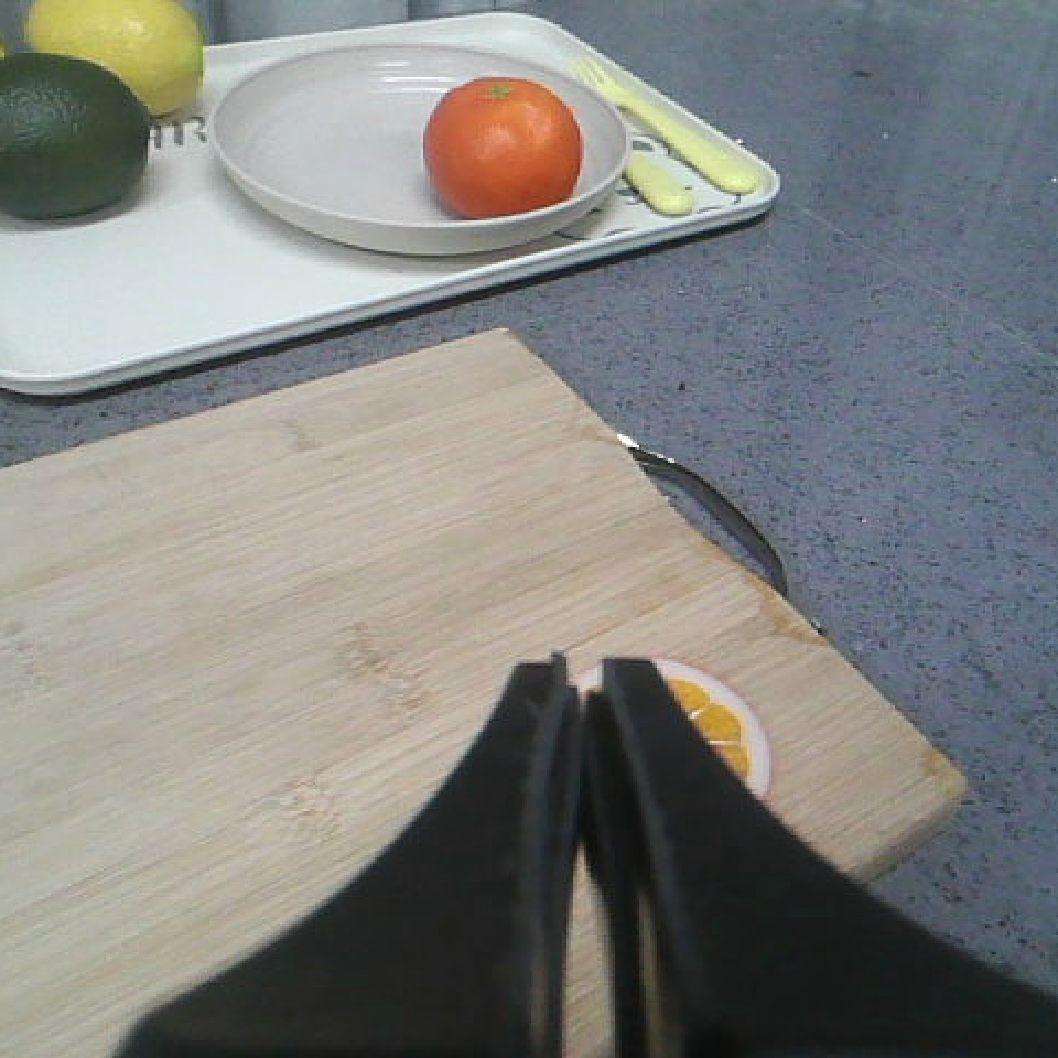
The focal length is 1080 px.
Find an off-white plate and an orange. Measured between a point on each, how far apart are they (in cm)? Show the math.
Off-white plate: at (318, 133), depth ≈ 56.4 cm
Orange: at (503, 144), depth ≈ 46.1 cm
Difference in the image plane ≈ 11.0 cm
Depth difference = 56.4 - 46.1 = 10.3 cm
Total distance = sqrt(difference in the image plane^2 + depth difference^2) = sqrt(11.0^2 + 10.3^2) = 15.1 cm
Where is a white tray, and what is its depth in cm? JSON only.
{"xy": [179, 276], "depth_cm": 44.9}
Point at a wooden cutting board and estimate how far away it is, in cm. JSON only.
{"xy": [195, 651], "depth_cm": 29.4}
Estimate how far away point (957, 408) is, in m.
0.43
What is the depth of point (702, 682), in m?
0.30
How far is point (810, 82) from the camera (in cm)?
68.4
